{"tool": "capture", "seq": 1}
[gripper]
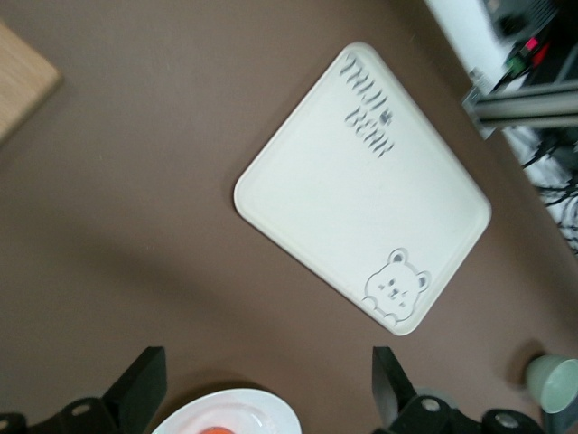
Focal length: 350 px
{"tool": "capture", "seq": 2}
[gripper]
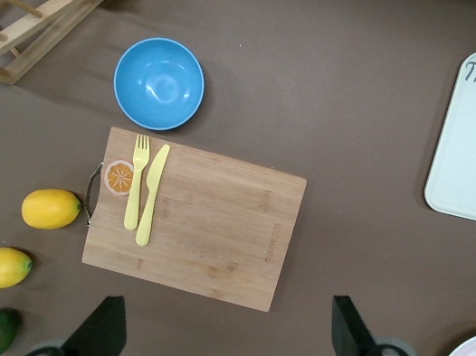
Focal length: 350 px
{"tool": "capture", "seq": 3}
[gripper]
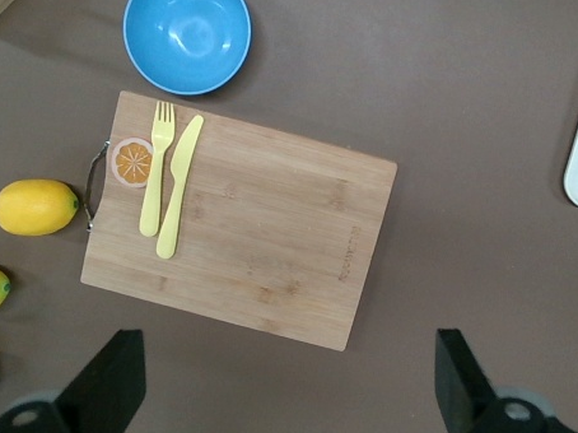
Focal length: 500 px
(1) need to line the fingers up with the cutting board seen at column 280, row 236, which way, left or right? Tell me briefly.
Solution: Left, as far as I can tell.
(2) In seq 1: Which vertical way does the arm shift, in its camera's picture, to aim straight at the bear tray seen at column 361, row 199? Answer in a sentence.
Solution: That's a move up.
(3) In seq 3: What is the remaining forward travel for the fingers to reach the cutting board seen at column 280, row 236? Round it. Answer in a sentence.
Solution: It's 41 centimetres.
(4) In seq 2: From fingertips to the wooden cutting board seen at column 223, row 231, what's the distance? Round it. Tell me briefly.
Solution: Looks like 42 centimetres.
